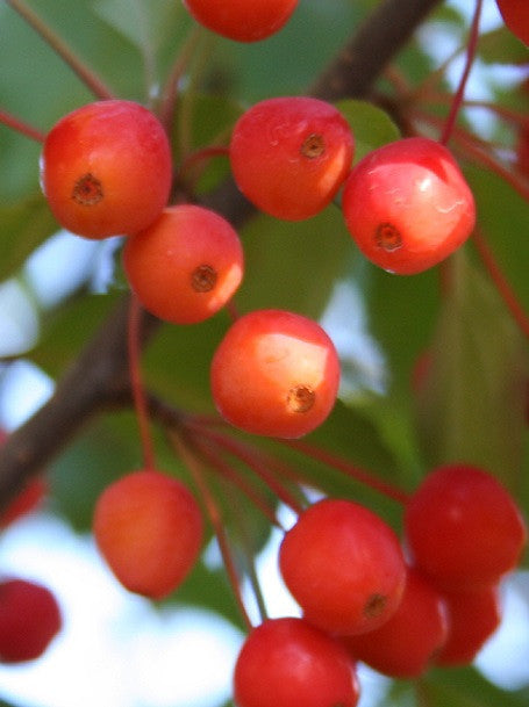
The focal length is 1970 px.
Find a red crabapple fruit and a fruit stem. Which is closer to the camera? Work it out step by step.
Red crabapple fruit: pixel (107, 168), depth ≈ 16.5 cm
Fruit stem: pixel (213, 518), depth ≈ 20.1 cm
Comparison: 16.5 < 20.1
Answer: red crabapple fruit
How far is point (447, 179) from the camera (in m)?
0.164
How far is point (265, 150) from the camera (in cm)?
16.7
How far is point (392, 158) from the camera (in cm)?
16.4
